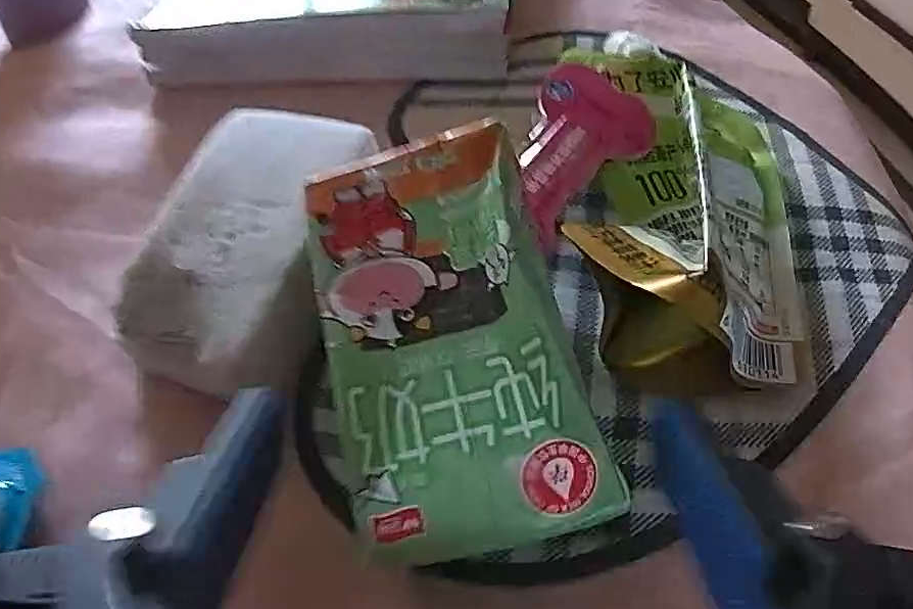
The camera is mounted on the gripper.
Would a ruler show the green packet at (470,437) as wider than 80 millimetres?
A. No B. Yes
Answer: A
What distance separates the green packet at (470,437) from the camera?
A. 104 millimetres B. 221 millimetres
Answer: A
